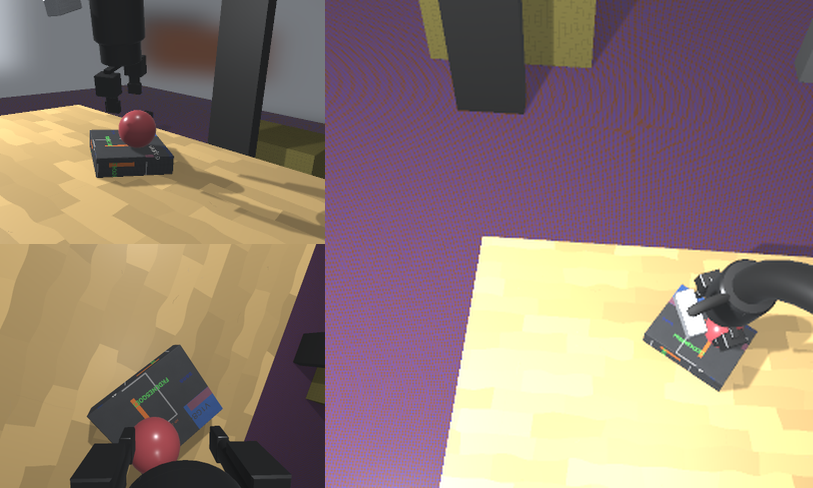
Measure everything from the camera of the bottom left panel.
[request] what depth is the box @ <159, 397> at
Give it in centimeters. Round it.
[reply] About 20 cm.
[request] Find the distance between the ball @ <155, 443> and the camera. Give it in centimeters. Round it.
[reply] About 15 cm.
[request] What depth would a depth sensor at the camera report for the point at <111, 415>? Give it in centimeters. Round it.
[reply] About 19 cm.
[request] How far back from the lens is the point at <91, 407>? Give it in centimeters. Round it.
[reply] About 21 cm.
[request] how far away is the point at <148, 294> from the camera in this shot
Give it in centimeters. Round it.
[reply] About 21 cm.
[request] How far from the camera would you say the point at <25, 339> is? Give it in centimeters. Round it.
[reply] About 18 cm.
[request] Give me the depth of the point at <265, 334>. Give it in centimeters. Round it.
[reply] About 26 cm.
